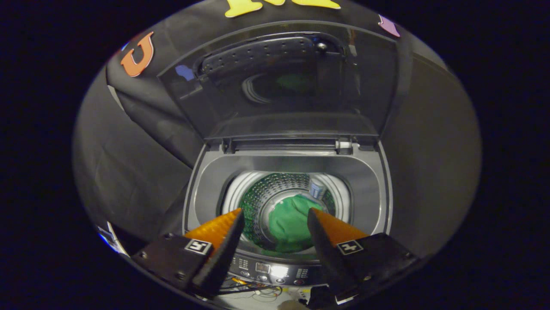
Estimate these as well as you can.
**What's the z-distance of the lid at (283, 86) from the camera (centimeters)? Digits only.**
16.7

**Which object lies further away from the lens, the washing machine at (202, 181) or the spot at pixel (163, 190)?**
spot at pixel (163, 190)

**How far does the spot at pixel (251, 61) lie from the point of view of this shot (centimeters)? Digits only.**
13.2

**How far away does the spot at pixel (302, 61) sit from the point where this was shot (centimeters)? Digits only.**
12.7

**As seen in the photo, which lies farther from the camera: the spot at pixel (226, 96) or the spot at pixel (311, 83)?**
spot at pixel (226, 96)

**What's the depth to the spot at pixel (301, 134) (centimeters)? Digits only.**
23.6

